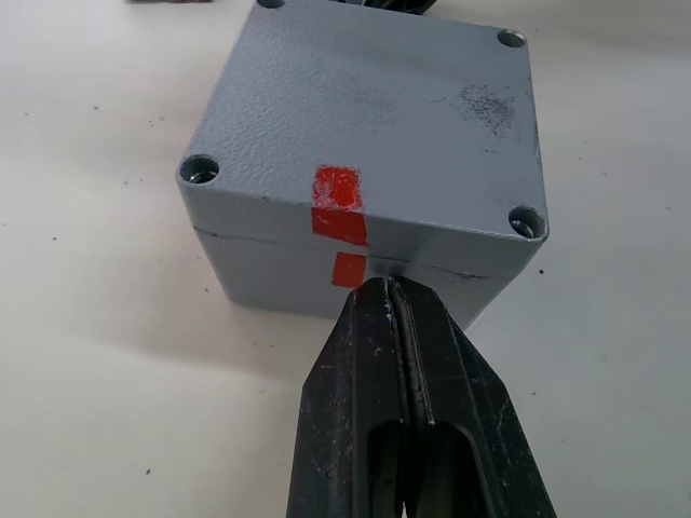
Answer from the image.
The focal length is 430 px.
Camera distance of the point at column 327, row 18, in cm?
10.9cm, roughly.
Which is further into the scene, the point at column 188, row 393 or the point at column 383, row 95?
The farther one is the point at column 188, row 393.
How far apart, point to point, are the point at column 148, row 439 and the lid seen at column 367, row 109, in cm?
Around 10.3cm.
